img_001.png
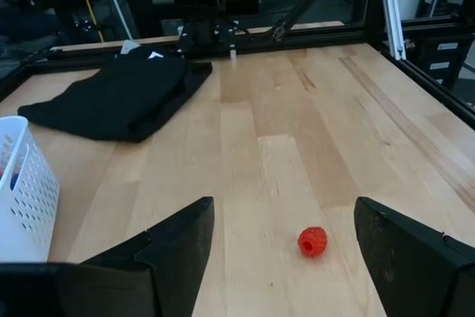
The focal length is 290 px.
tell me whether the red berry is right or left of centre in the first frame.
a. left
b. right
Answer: b
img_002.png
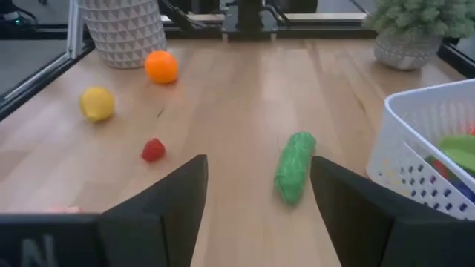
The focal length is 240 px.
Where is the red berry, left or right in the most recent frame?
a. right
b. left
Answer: b
